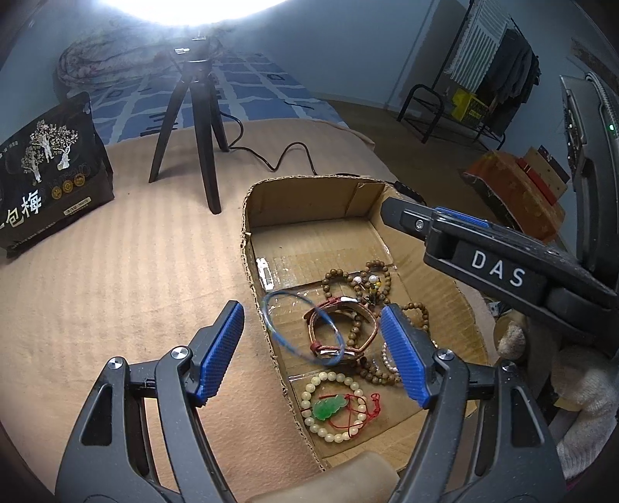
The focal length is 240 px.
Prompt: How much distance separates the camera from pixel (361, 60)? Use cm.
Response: 134.5

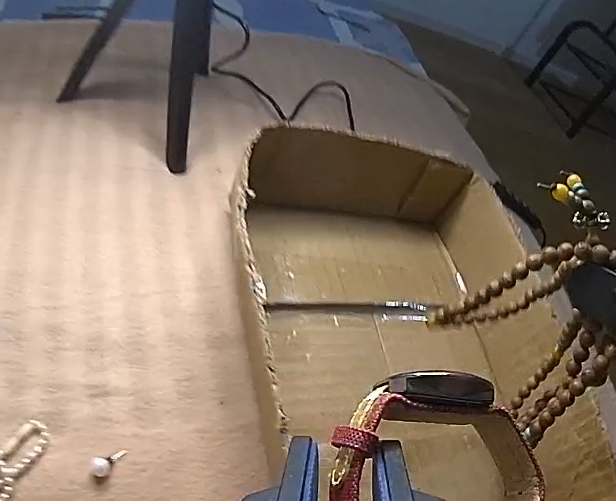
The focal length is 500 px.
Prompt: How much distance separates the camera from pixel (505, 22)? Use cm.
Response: 182.5

